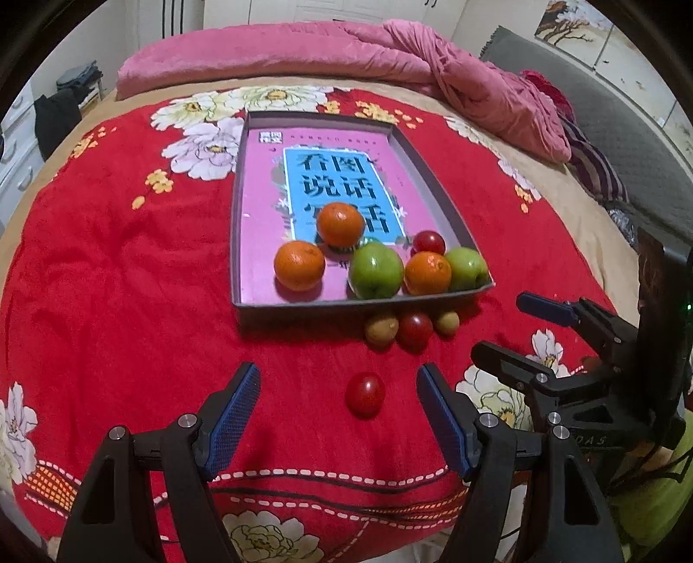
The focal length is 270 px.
Taking depth into account, what's the distance between the grey tray at column 438, row 191 and the small red fruit at column 428, row 243 (centimeters)? Just the number.
10.3
Given the small red fruit at column 428, row 243 and the grey tray at column 438, row 191, return the one closer to the camera.
small red fruit
Which is farther from the spot the photo was taken from, the point at column 152, row 250 or the point at column 320, row 163?
point at column 320, row 163
How far off is the point at column 347, row 388 from whoever took this picture (centimeters)? Just the number.
18.3
